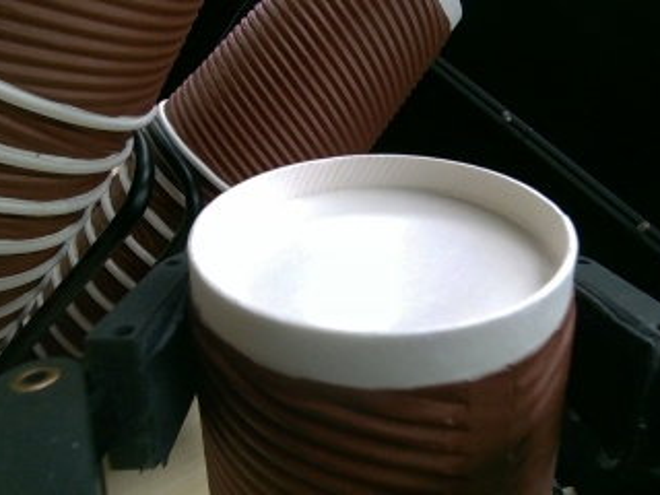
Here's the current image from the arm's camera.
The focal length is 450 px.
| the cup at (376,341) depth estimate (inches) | 2 |
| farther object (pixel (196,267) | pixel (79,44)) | pixel (79,44) |
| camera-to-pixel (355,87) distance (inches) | 7 |
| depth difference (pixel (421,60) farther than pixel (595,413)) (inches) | 4 |
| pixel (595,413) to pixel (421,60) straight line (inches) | 6 |
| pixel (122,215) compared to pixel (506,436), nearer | pixel (506,436) |
